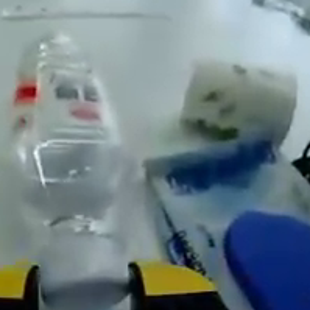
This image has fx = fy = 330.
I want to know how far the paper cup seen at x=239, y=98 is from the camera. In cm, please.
23.7 cm

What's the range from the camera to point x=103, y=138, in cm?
14.4 cm

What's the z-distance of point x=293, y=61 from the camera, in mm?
571 mm

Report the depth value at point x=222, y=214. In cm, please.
18.8 cm

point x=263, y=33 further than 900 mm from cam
no

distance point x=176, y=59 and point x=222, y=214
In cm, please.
24.3 cm

